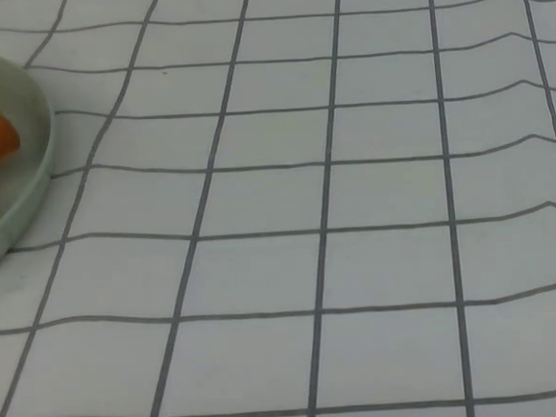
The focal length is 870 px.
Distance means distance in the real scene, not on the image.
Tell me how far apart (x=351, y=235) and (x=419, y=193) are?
0.033 metres

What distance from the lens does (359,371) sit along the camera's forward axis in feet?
0.890

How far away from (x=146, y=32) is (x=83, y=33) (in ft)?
0.111

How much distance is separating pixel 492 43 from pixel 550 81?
0.132 feet

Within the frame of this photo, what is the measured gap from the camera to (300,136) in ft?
1.210

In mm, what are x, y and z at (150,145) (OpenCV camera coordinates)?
(-53, -26, 380)

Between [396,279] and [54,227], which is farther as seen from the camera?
[54,227]

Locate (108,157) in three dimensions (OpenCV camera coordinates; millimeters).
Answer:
(-69, -21, 377)

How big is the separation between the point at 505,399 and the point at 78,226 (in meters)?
0.177

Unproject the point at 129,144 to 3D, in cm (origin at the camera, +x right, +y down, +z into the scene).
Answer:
(-6.2, -2.7, 38.3)

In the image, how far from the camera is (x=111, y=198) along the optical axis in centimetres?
35.6

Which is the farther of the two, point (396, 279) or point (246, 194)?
point (246, 194)

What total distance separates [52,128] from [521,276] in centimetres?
19.5

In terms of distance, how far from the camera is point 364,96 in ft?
1.261

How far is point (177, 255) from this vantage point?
12.83 inches

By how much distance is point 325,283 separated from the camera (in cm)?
30.2

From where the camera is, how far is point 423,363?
26.9cm

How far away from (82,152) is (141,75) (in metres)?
0.061

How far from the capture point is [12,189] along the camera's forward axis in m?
0.361

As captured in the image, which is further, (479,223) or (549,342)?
(479,223)

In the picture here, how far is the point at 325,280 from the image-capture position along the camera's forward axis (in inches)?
11.94

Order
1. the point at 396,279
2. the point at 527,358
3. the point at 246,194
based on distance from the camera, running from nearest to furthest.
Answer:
the point at 527,358 → the point at 396,279 → the point at 246,194

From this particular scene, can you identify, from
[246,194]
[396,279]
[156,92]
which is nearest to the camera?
[396,279]
